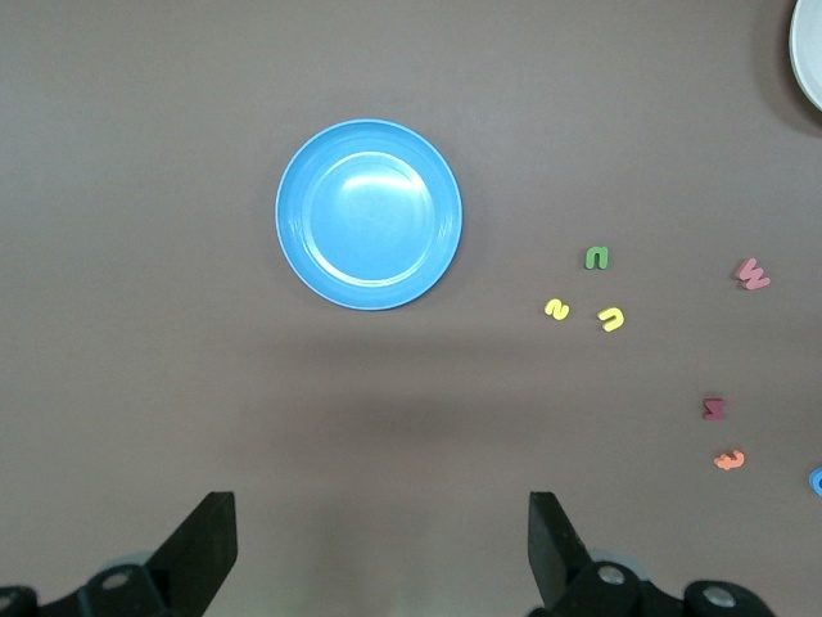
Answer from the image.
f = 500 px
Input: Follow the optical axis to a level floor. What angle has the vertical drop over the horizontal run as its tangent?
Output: 80 degrees
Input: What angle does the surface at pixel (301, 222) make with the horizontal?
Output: 24 degrees
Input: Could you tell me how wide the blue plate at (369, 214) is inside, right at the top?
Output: 18.5 centimeters
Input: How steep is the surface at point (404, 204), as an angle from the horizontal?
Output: 2 degrees
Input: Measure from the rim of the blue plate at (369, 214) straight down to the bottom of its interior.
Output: 1.8 centimeters
